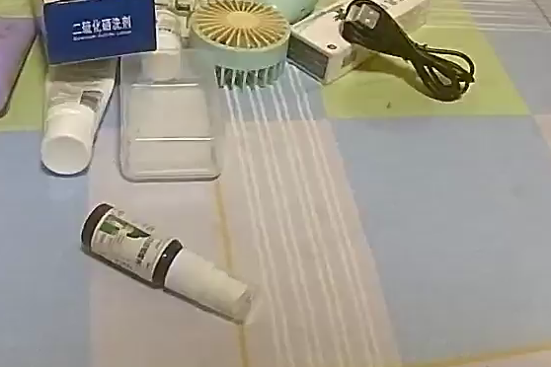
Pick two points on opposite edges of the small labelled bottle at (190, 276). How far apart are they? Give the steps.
True size: about 9.0 cm
Opposite edges: (85, 221), (251, 309)
Apparent size = sqrt((251 - 85)^2 + (309 - 221)^2) = 188 px
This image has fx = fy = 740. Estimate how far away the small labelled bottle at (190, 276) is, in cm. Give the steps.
Distance from the camera = focal length * true size / apparent size = 740 * 9.0 / 188 = 35.4 cm
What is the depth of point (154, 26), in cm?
41.6
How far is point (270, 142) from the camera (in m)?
0.43
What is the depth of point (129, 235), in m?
0.35
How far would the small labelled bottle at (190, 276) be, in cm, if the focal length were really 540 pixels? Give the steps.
Distance from the camera = focal length * true size / apparent size = 540 * 9.0 / 188 = 25.9 cm
